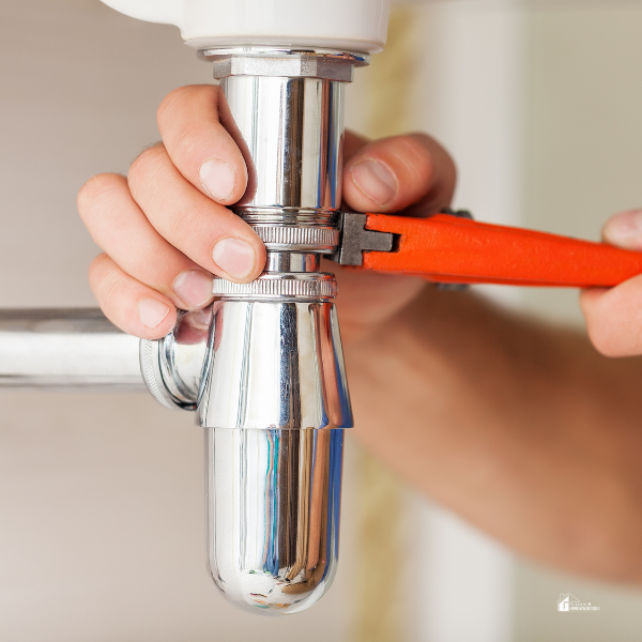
What's the overall length of the vertical chrome pipe @ x=278, y=339 (cm)? Answer: End to end, the vertical chrome pipe @ x=278, y=339 spans about 20.5 centimetres.
What gripper opening do I need for the vertical chrome pipe @ x=278, y=339 (cm)? Answer: To fit around the vertical chrome pipe @ x=278, y=339, the fingers should spread 4.7 centimetres.
Need depth of the vertical chrome pipe @ x=278, y=339 from the camera. [cm] Answer: The distance from the camera to the vertical chrome pipe @ x=278, y=339 is 39.2 centimetres.
